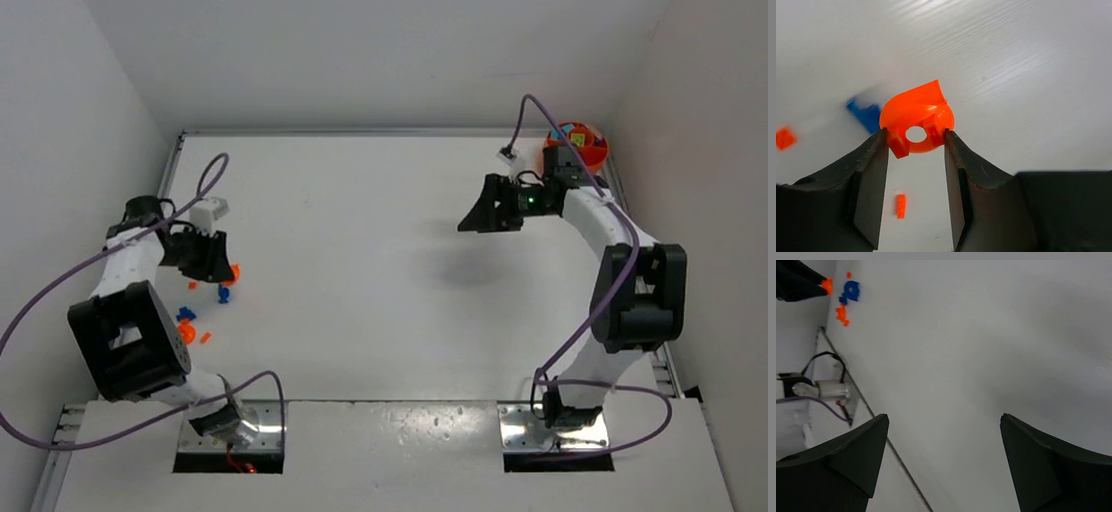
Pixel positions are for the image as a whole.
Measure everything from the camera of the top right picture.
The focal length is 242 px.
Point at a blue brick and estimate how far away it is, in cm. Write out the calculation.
Pixel: (865, 112)
Edges: (858, 119), (875, 104)
Apparent size = √((875 − 858)² + (119 − 104)²) = 23 px
Real size ≈ 2.1 cm
Distance = focal length × real size / apparent size = 242 × 2.1 / 23 = 22.1 cm
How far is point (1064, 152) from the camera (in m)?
0.292
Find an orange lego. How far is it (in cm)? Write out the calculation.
Pixel: (913, 109)
Edges: (904, 92), (930, 150)
Apparent size = √((930 − 904)² + (150 − 92)²) = 64 px
Real size ≈ 4.0 cm
Distance = focal length × real size / apparent size = 242 × 4.0 / 64 = 15.1 cm
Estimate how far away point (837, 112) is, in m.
0.214
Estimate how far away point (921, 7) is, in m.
0.206
